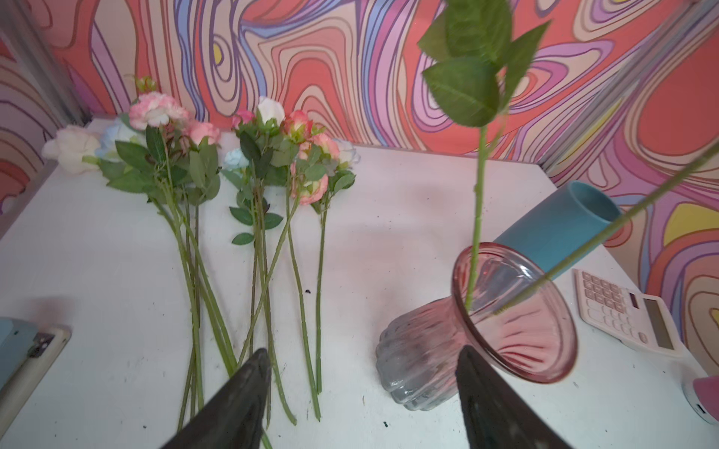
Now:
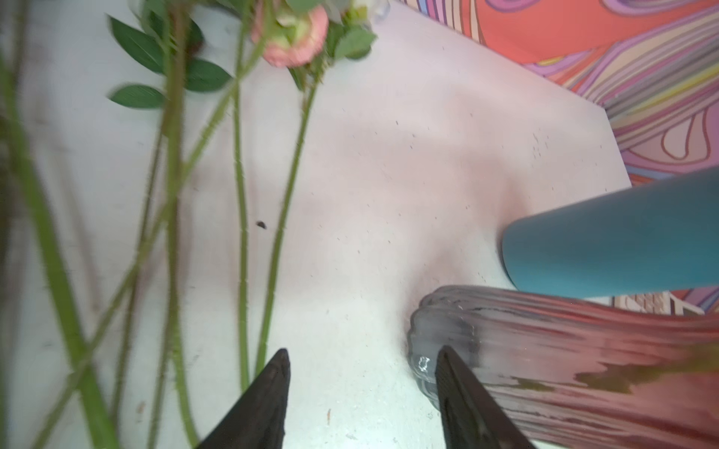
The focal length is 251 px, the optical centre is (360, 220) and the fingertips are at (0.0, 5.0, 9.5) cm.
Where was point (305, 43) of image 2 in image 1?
[318, 191]
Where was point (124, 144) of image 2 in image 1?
[238, 263]
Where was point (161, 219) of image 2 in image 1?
[260, 296]
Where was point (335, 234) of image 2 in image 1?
[350, 290]
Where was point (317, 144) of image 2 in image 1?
[332, 241]
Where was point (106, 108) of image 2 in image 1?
[229, 248]
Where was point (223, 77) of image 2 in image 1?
[279, 218]
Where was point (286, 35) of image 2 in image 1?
[307, 190]
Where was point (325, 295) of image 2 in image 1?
[349, 325]
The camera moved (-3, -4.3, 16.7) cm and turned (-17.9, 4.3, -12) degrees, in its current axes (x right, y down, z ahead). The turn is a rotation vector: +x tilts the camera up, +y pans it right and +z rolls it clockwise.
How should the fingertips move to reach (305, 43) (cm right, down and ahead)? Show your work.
Same point in image 1: (318, 191)
Lens distortion: small, but non-square pixels can throw off triangulation
Estimated depth ≈ 24.5 cm
Right of the camera ≈ -5.4 cm
Down from the camera ≈ -16.3 cm
Offset = (right, down, depth) - fingertips = (-5.4, -16.3, 24.5) - (0.0, 5.0, 9.5) = (-5.4, -21.3, 15.0) cm
Would closing now pinch that exact spot? no
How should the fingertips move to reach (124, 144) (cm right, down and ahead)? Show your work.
Same point in image 1: (238, 263)
Lens distortion: small
Corrected for the turn = (238, 263) rotated by (17.9, -4.3, 12) degrees = (214, 155)
Parallax in x = 214 - 124 = 90 px
Pixels from centre = 214 - 360 = -146 px
Depth = (focal length × move right - pixels from centre × move ahead) / parallax = (251 × (-3) - (-146) × 16.7) / 90 = (-753 - (-2438.2)) / 90 = 1685.2 / 90 = 18.7 cm
Right of the camera ≈ -17.6 cm
Down from the camera ≈ -5.3 cm
Offset = (right, down, depth) - fingertips = (-17.6, -5.3, 18.7) - (0.0, 5.0, 9.5) = (-17.6, -10.3, 9.2) cm
Would closing now pinch that exact spot? no
